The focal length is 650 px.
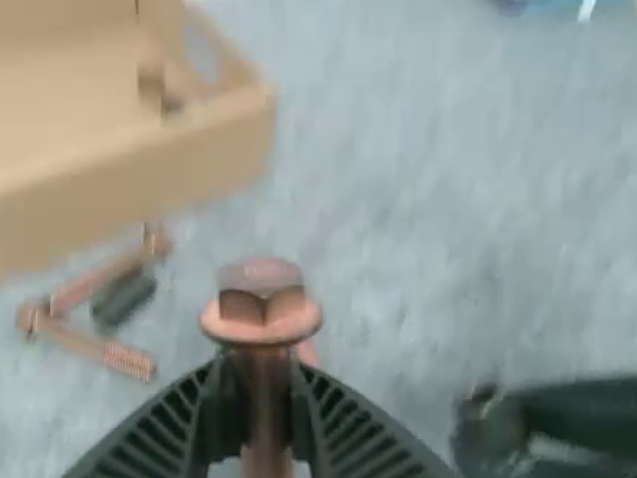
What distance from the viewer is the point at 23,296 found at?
34.5cm

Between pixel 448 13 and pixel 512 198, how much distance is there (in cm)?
23.1

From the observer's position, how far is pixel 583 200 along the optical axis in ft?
1.544

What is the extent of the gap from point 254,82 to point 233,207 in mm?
77

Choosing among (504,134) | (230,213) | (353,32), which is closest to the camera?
(230,213)

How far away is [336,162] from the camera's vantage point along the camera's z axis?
45.2 centimetres

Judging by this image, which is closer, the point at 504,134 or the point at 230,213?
the point at 230,213

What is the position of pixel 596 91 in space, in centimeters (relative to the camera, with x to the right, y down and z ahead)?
(23.4, -12.4, 56.2)

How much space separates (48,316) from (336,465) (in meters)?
0.273

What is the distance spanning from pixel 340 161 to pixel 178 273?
14.7 cm

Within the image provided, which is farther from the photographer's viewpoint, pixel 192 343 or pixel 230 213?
pixel 230 213

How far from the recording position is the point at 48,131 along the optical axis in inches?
16.67

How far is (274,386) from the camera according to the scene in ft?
0.370

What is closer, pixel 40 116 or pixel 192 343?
pixel 192 343

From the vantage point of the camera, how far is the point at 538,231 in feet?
1.452

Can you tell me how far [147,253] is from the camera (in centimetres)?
36.2

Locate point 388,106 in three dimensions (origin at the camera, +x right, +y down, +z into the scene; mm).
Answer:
(53, -101, 502)

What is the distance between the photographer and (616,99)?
558 mm

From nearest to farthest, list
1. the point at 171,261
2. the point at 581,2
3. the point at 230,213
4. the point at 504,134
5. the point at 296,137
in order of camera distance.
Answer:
the point at 171,261 → the point at 230,213 → the point at 296,137 → the point at 504,134 → the point at 581,2

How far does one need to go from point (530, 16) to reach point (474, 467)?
53.6 centimetres

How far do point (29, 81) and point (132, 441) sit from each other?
41.9 centimetres

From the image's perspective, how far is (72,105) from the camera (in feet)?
1.454

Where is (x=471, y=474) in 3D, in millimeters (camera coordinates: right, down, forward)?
(45, 70, 192)
